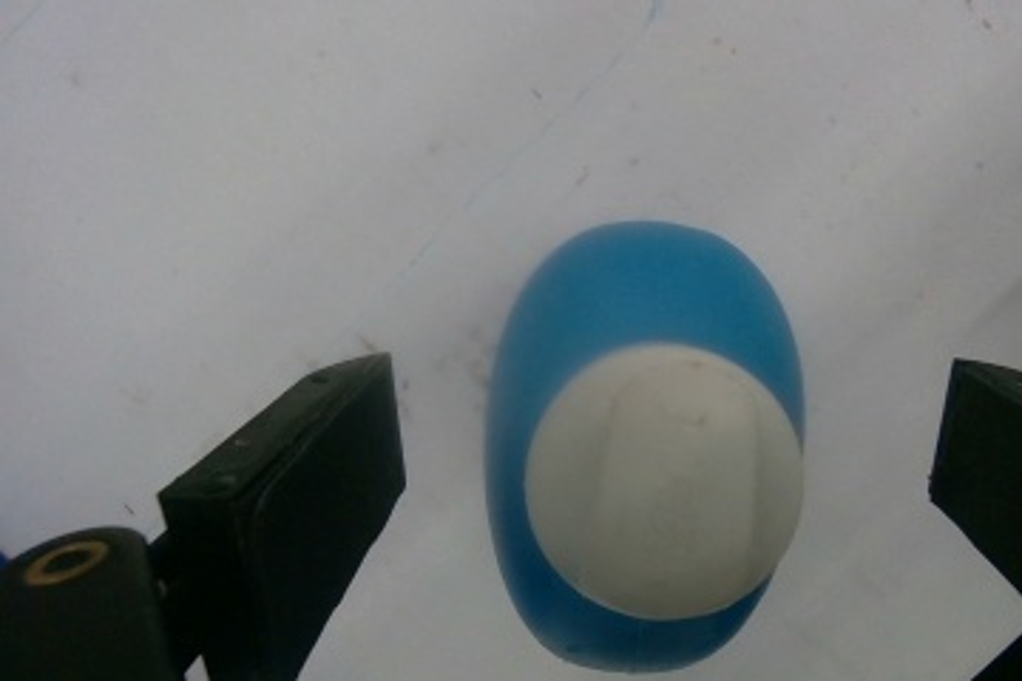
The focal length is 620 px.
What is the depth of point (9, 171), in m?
0.253
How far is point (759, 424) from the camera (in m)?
0.063
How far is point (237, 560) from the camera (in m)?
0.061
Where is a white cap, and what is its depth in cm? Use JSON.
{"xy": [665, 449], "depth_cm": 6.1}
